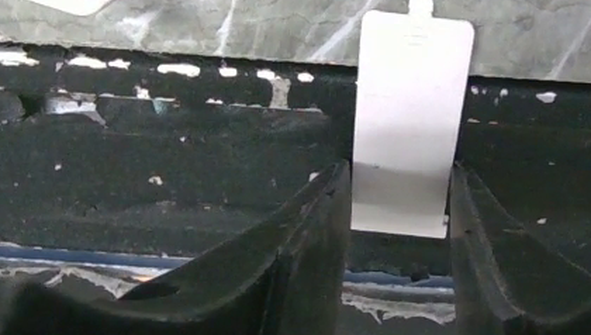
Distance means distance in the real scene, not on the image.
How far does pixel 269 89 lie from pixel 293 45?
0.042 ft

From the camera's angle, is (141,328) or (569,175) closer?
(141,328)

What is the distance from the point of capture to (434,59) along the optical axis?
0.426ft

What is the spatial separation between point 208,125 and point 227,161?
11 millimetres

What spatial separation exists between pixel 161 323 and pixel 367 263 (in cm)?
12.7

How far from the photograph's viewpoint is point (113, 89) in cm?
15.1

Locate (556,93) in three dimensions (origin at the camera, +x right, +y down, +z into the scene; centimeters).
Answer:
(5.9, -1.6, 12.9)

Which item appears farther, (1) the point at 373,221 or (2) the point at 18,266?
(2) the point at 18,266

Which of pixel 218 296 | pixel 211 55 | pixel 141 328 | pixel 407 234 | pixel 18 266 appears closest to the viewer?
pixel 141 328

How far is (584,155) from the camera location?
0.14m

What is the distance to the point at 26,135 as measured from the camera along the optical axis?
0.540ft

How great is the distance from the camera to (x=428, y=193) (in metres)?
0.15

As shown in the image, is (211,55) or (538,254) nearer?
(538,254)

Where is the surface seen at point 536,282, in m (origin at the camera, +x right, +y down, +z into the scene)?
(0.030, 0.015, 0.075)

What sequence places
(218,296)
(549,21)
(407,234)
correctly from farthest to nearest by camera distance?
(407,234), (549,21), (218,296)

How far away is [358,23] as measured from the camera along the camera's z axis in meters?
0.13

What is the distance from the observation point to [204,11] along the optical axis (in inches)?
5.31

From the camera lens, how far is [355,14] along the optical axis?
12.8 centimetres

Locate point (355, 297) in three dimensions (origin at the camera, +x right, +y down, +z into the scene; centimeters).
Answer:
(1.7, 3.6, 17.3)

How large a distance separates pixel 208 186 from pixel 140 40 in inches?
1.63

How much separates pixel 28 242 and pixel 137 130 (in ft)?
0.18

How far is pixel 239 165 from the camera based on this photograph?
15.8cm
